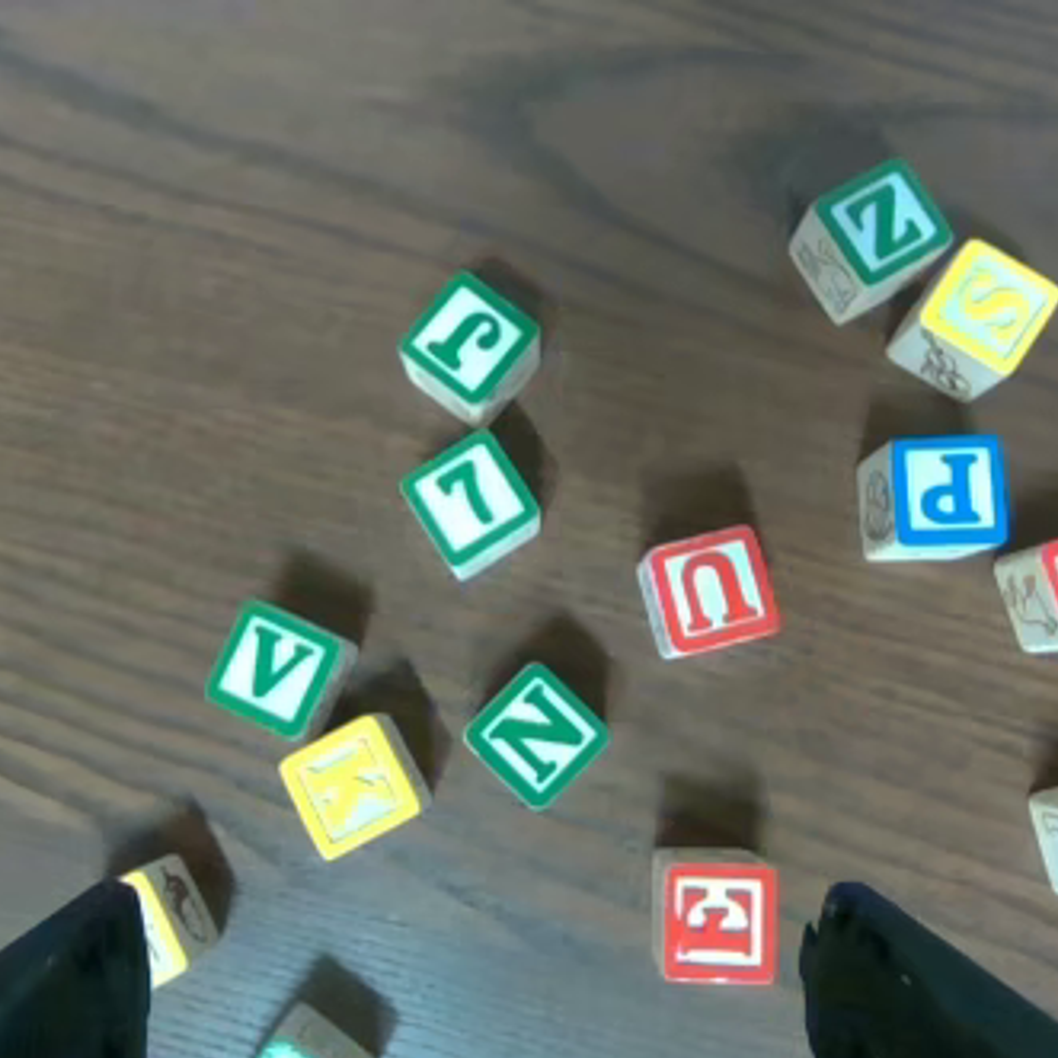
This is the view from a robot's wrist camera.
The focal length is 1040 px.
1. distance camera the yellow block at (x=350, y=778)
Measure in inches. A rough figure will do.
11 in
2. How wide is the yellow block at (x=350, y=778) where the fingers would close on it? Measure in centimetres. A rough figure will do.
3 cm
